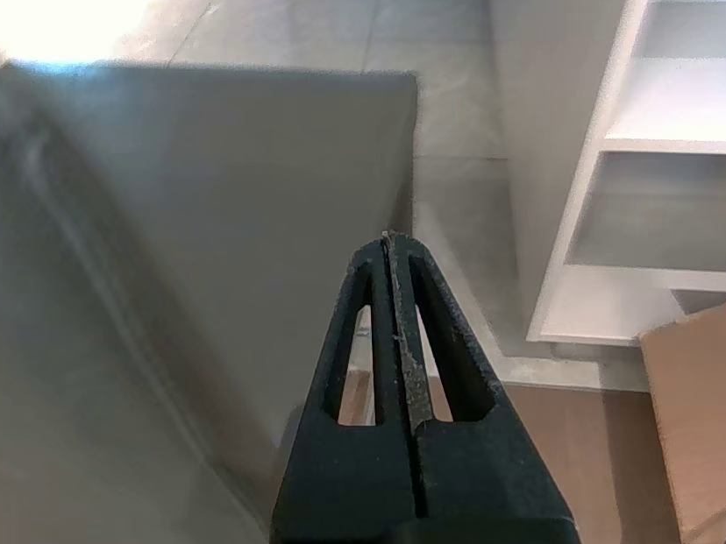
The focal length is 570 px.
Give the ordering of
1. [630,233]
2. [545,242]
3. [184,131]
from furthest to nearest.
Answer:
1. [630,233]
2. [545,242]
3. [184,131]

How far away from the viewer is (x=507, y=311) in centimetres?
102.5

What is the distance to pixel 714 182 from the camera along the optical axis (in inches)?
40.65

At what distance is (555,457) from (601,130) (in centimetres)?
48.3

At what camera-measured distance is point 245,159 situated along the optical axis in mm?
411

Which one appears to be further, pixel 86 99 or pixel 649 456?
pixel 649 456

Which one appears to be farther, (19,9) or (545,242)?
(19,9)

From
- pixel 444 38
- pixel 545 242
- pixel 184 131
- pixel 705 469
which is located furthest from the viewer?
pixel 444 38

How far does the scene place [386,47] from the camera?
5.753 ft

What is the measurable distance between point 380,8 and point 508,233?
117.1cm

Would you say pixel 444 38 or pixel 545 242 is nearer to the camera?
pixel 545 242

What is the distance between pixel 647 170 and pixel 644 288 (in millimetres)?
275

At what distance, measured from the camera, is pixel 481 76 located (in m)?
1.60

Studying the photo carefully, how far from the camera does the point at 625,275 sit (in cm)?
94.6

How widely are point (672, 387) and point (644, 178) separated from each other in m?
0.47

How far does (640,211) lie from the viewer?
104.9 cm

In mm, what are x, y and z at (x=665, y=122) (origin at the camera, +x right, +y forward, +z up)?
(328, 624, 163)

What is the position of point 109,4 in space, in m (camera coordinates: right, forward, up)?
(-0.967, 2.109, 1.019)

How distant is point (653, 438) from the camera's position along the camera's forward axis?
2.799ft

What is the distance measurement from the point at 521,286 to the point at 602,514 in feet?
1.31

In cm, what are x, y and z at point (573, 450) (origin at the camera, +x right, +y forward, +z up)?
(31.3, 84.6, -26.6)

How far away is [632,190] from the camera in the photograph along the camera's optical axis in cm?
106.3
